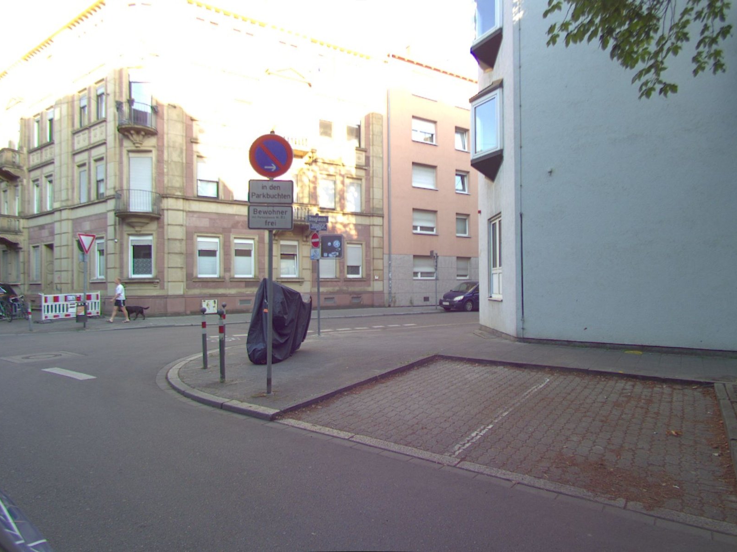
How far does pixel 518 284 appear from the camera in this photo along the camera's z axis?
10018 mm

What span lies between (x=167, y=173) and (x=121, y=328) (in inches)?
274

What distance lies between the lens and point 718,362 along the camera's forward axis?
7606 mm

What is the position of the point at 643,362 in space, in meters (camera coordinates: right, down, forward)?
(4.55, 1.39, 7.65)

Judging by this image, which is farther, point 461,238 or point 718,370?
point 461,238

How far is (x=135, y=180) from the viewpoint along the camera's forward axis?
19.8 m

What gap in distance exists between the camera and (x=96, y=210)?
68.7 feet

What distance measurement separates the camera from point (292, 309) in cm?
885

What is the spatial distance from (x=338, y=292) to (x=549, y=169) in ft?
52.8

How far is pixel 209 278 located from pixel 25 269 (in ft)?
41.2

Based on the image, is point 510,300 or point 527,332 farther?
point 510,300

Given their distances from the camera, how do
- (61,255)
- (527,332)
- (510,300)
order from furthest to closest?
(61,255), (510,300), (527,332)

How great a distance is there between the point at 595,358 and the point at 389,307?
1828cm

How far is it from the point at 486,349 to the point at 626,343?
8.63 feet

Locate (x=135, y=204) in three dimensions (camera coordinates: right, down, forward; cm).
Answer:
(-1008, -304, 1979)

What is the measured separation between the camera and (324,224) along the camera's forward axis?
12.6m

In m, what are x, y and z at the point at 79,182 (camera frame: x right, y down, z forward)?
(-14.07, -4.42, 22.27)

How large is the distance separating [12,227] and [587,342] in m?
29.0

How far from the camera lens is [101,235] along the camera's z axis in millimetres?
20648

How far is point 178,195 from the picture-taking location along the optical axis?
2003cm

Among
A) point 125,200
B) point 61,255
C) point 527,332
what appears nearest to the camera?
point 527,332

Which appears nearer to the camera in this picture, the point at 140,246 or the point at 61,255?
the point at 140,246

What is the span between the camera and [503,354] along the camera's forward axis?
28.1 ft
